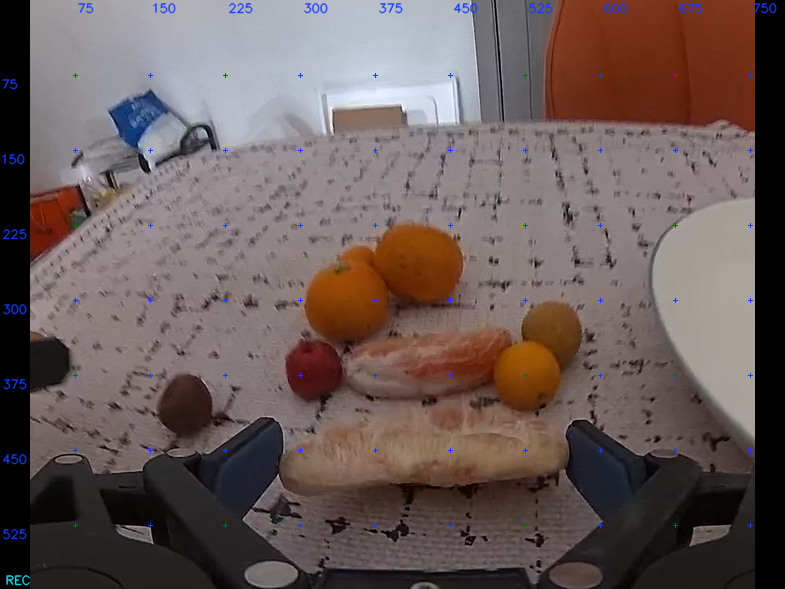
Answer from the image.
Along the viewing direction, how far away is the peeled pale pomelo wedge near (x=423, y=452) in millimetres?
around 132 millimetres

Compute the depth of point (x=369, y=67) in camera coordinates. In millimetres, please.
around 1624 millimetres

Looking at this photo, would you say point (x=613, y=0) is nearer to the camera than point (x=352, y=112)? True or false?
true

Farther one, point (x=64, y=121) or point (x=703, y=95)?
point (x=64, y=121)

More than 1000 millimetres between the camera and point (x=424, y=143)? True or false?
false

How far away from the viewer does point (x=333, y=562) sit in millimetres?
around 149 millimetres

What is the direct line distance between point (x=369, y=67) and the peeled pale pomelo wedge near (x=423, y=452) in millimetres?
around 1697 millimetres

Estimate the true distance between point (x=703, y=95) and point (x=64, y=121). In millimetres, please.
around 2395 millimetres

